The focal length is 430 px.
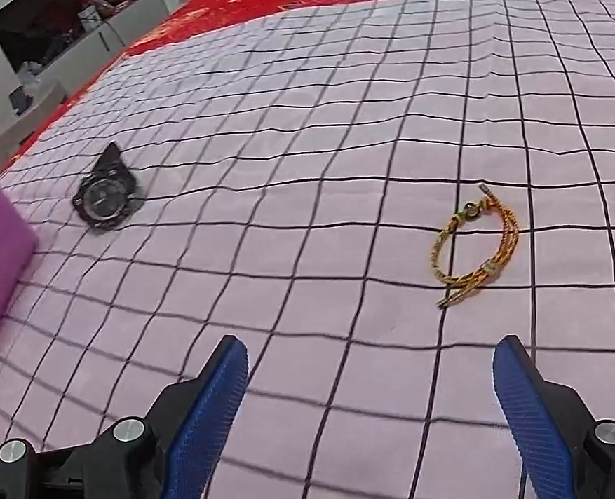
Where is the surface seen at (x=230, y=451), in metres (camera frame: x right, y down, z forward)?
(-0.041, 0.099, 0.195)

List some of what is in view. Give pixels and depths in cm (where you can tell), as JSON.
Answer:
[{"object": "watch", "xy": [109, 195], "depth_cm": 36.0}, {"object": "bracelet", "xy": [474, 251]}]

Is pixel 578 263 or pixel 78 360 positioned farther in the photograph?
pixel 78 360

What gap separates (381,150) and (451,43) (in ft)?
0.67

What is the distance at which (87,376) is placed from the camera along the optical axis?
0.848ft

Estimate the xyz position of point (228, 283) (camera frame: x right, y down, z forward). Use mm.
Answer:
(-50, 22, 272)

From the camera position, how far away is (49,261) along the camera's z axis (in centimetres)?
36.0

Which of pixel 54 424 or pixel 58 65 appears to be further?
pixel 58 65

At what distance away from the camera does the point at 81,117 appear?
0.62m

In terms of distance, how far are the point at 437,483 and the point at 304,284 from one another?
0.14m

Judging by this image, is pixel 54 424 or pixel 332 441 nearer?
pixel 332 441

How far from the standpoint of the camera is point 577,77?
302mm

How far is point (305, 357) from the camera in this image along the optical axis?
0.22 meters

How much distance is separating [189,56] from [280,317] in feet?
1.81

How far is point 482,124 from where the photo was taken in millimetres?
296

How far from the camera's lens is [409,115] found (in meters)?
0.33

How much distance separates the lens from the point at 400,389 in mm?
188

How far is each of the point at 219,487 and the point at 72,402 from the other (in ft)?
0.44
